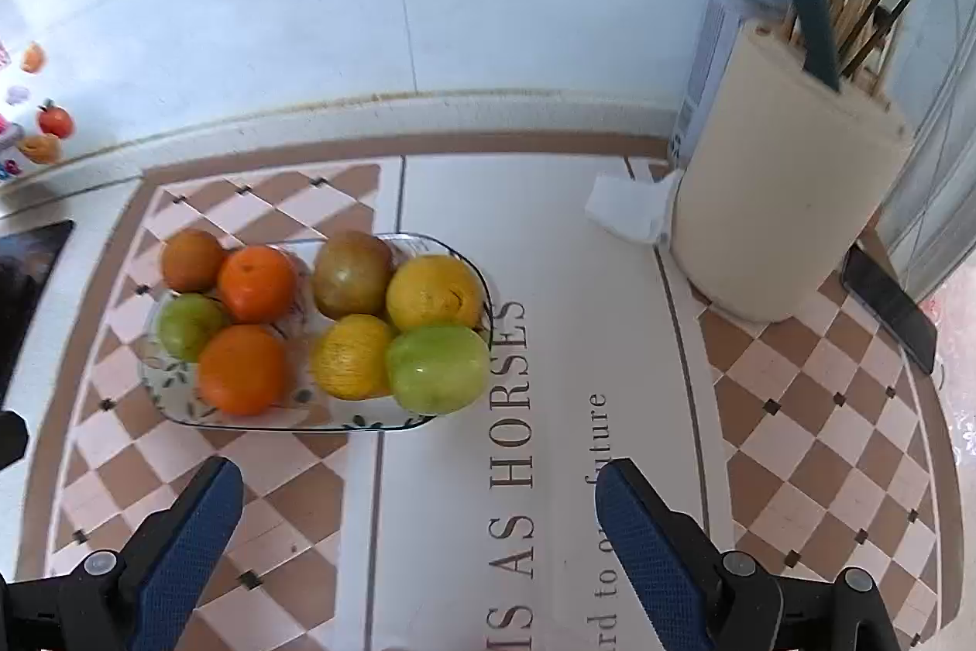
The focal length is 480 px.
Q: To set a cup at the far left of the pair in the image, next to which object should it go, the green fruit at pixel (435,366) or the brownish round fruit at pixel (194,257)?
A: the brownish round fruit
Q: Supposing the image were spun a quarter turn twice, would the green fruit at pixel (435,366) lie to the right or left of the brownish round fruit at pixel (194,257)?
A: left
